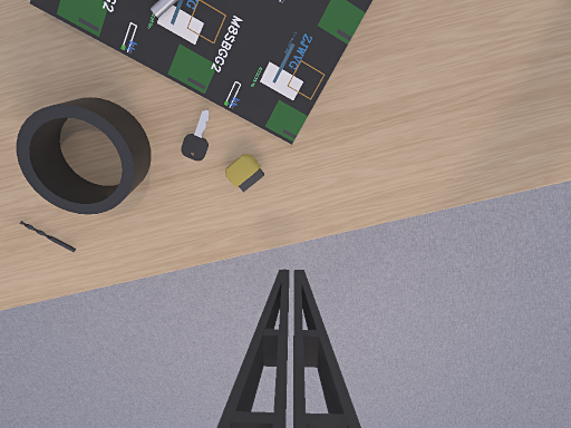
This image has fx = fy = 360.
* **the key at (196, 140) distance to camera (centimetres):** 35
* **the surface at (464, 341) / the surface at (193, 135) distance (centimetres):** 160
* **the surface at (22, 220) distance from viewpoint (centimetres):** 38
* **farther object (the surface at (193, 135) | the surface at (464, 341)):** surface at (464, 341)
